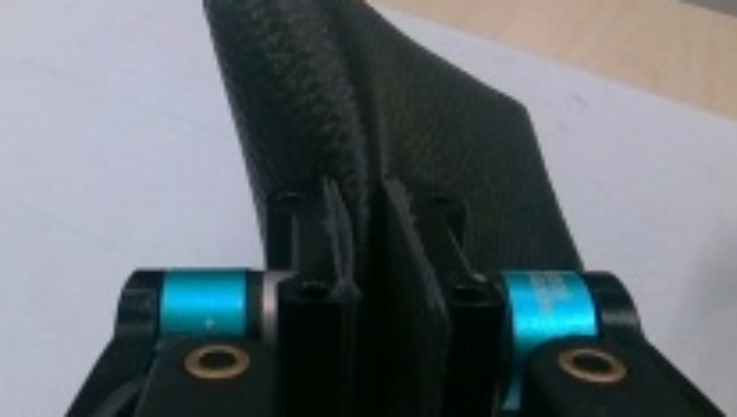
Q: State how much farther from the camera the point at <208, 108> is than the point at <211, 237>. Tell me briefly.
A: About 0.047 meters further away.
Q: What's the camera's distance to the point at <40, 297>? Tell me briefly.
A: It's 0.267 meters away.
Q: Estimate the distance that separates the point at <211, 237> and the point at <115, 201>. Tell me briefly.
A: About 0.043 meters, straight-line.
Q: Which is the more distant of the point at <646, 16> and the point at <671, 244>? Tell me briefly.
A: The point at <646, 16> lies farther out.
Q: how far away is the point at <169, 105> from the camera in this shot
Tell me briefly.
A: Its depth is about 0.340 meters.
